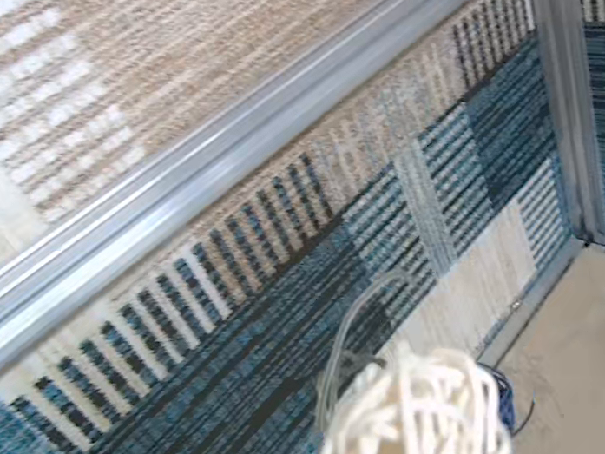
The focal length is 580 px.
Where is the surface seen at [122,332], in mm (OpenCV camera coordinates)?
(-112, 64, 398)

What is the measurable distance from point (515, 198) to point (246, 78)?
36.8 cm

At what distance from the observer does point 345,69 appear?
37.8 cm

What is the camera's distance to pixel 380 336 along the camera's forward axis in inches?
21.66

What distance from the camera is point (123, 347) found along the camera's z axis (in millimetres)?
402

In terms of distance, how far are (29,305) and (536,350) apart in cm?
48.8

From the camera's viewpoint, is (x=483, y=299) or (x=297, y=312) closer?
(x=297, y=312)

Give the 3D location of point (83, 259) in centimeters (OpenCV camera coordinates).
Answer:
(-10.7, 1.6, 31.6)

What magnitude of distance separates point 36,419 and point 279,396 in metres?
0.180

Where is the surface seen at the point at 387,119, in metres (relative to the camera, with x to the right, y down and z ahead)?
(0.076, -0.087, 0.503)

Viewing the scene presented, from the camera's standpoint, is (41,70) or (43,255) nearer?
(43,255)

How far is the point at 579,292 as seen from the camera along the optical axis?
24.72 inches

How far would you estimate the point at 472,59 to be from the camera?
55.3 centimetres

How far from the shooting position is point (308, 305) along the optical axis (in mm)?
491

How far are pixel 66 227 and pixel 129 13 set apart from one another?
0.396ft

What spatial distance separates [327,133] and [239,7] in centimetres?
11.4

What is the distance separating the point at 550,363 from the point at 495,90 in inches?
10.78

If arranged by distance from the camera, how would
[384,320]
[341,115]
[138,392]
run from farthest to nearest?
1. [384,320]
2. [341,115]
3. [138,392]

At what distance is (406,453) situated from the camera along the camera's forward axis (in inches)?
3.18

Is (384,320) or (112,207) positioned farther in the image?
(384,320)

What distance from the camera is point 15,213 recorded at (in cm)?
34.3

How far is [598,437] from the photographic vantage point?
1.623ft

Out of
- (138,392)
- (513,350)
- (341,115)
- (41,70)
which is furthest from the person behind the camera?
(513,350)
